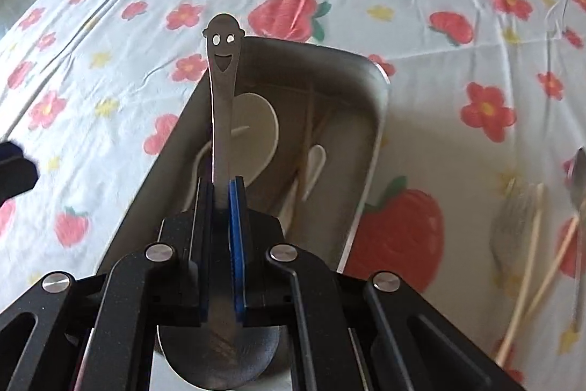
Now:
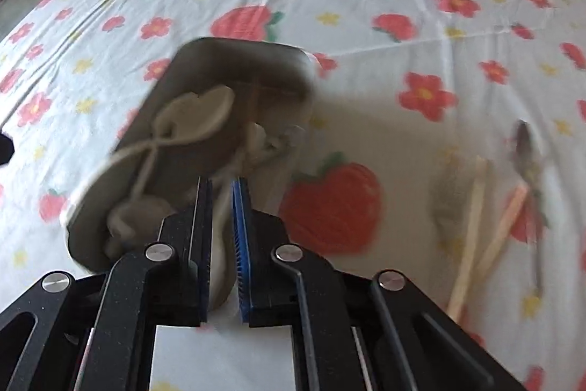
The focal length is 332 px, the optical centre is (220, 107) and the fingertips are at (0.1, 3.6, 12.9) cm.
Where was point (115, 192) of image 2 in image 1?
[147, 226]
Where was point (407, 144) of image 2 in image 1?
[470, 168]
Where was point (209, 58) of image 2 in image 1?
[256, 60]
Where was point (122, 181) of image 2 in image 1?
[155, 212]
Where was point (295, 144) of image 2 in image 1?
[355, 167]
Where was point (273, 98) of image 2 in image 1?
[330, 109]
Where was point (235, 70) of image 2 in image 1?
[285, 74]
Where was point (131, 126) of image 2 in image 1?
[165, 148]
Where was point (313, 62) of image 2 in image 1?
[377, 71]
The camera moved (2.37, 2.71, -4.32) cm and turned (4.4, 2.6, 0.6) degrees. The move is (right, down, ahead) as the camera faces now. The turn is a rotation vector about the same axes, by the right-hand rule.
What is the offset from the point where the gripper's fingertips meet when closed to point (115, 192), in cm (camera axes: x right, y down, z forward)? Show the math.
Match in image 1: (147, 226)
Lens distortion: small
Without the rotation = (147, 226) rotated by (-4.4, -2.6, -0.6) degrees = (130, 258)
Parallax in y = 258 − 192 = 66 px
Pixels from centre = 258 − 107 = 151 px
Depth = (focal length × move down − pixels from centre × move ahead) ÷ parallax = (332 × 2.71 − 151 × (-4.32)) ÷ 66 = (899.72 − (-652.32)) ÷ 66 = 1552.04 ÷ 66 = 23.5 cm
Right of the camera ≈ -7.9 cm
Down from the camera ≈ 6.4 cm
From the fingertips = (right, down, depth) − fingertips = (-7.9, 6.4, 23.5) − (0.1, 3.6, 12.9) = (-8.0, 2.8, 10.6) cm
Between the fingers? no
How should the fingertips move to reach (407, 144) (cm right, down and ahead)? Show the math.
Match in image 1: (470, 168)
Lens distortion: too large to triangulate
Depth ≈ 23.5 cm
Right of the camera ≈ 15.1 cm
Down from the camera ≈ 3.0 cm
From the fingertips = (right, down, depth) − fingertips = (15.1, 3.0, 23.5) − (0.1, 3.6, 12.9) = (15.0, -0.6, 10.6) cm
Between the fingers? no
